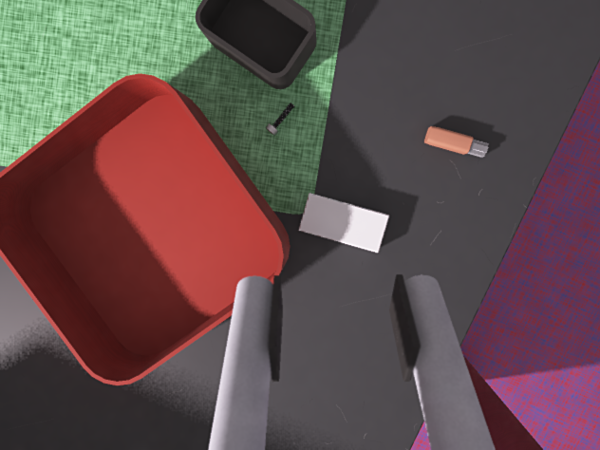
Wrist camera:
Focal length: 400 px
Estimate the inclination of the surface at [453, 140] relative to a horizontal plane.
2 degrees

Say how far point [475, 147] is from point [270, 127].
179 mm

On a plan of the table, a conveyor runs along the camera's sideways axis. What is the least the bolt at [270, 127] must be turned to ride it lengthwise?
50 degrees

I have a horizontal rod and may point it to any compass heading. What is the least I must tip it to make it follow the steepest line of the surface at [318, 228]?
0 degrees

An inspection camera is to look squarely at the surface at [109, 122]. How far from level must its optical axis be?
1 degree

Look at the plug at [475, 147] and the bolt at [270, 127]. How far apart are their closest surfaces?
120 mm

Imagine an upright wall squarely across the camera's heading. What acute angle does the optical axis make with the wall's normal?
84 degrees

